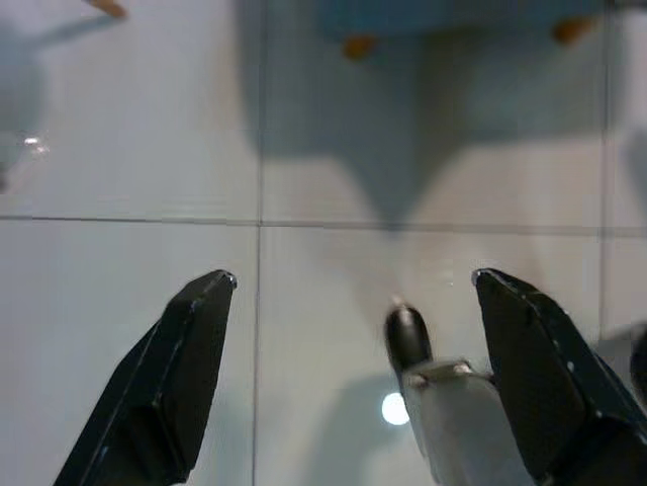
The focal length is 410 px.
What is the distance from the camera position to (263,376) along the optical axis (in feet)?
2.248

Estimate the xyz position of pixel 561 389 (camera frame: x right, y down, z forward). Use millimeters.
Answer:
(42, 26, 72)

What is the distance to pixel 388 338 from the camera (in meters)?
0.673

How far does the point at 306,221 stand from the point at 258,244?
92 mm

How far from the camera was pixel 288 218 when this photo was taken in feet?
2.327

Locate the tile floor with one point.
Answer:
[132, 151]

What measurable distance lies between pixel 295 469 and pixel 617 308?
0.601 meters

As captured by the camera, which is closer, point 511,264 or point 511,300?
point 511,300

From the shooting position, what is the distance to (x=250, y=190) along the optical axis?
710mm

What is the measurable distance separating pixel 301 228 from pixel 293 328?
0.168 m

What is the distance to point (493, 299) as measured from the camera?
0.102 m

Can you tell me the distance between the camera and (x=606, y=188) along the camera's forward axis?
72.7 centimetres

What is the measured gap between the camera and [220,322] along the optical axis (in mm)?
101

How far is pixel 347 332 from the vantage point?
681 mm

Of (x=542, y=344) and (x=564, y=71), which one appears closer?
(x=542, y=344)

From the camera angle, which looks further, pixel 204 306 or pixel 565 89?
pixel 565 89

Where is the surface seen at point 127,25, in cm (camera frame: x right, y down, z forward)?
(-35.2, -38.6, 72.7)

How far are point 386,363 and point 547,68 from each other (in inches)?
25.91
